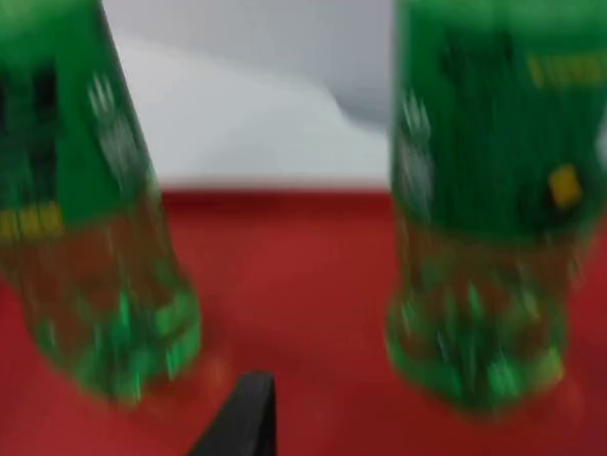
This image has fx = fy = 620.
Prompt: Tell me the distance from the camera to the spot at <159, 99>.
Response: 0.433 metres

Prompt: I'm trying to tell which is farther from the camera, the spot at <534, 297> or the spot at <419, 152>.
Response: the spot at <534, 297>

Prompt: Straight-line distance, the spot at <534, 297> to the spot at <493, 279>?
Response: 0.016 metres

